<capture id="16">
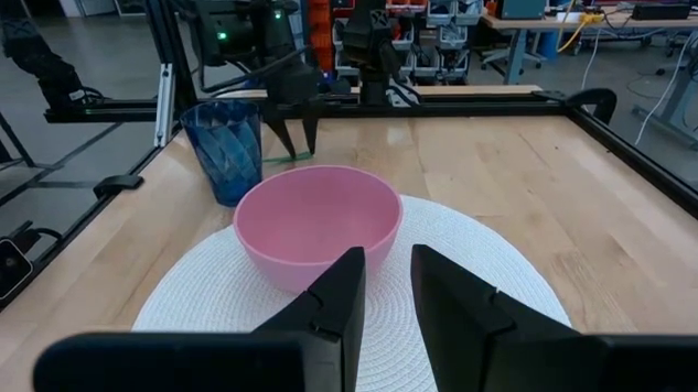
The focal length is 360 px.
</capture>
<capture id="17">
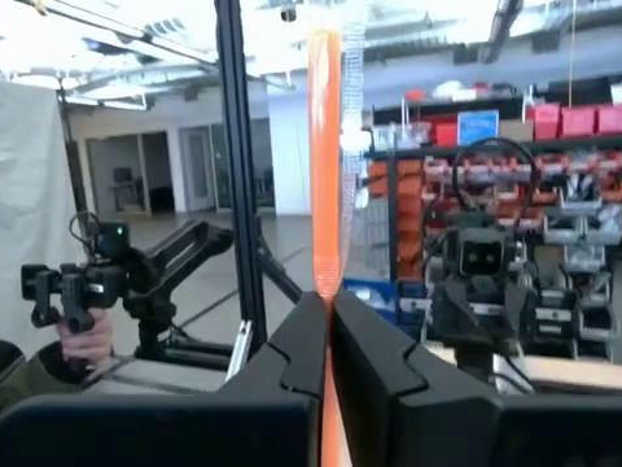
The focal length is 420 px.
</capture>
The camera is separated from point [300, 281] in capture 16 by 28 cm.
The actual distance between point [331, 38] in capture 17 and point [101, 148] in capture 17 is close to 540 cm.
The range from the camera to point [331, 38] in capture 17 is 9 cm.
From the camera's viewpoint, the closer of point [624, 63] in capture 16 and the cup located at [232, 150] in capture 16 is the cup located at [232, 150] in capture 16.
